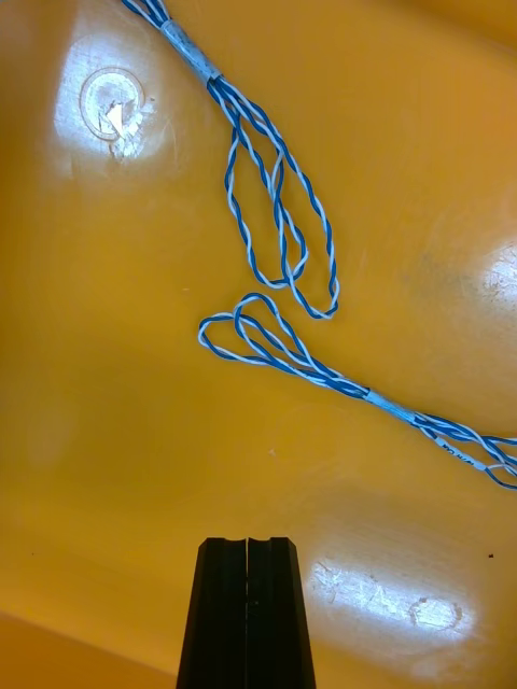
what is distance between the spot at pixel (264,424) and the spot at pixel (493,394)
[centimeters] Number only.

7.9

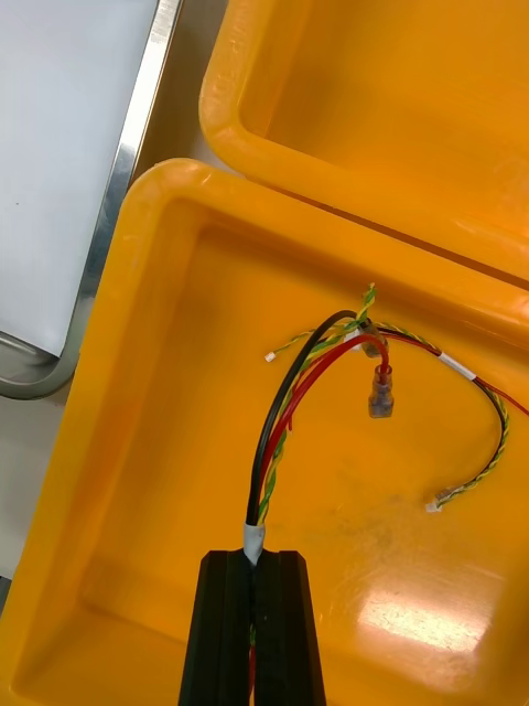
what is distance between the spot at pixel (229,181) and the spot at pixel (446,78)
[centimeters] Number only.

13.5

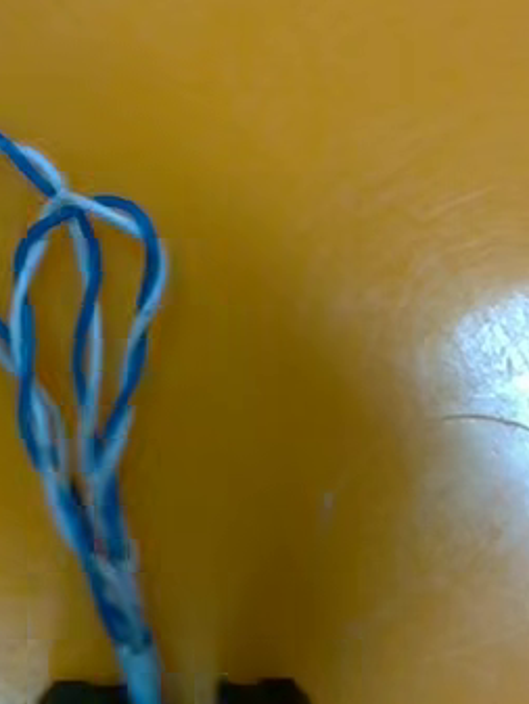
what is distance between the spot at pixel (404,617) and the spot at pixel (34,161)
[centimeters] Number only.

6.8

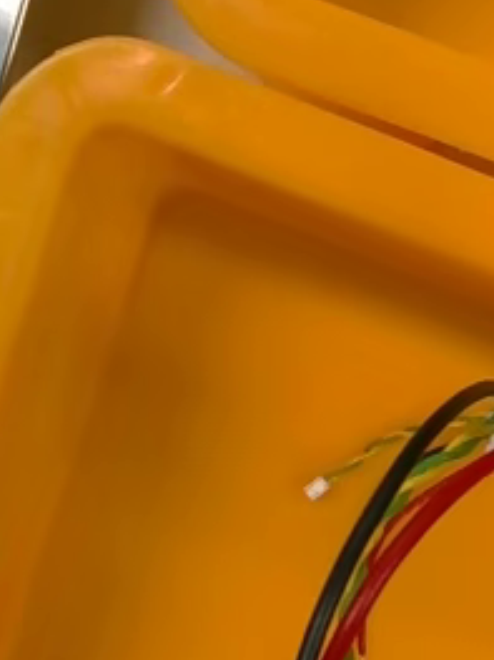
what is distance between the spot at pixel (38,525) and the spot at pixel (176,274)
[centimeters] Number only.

7.4

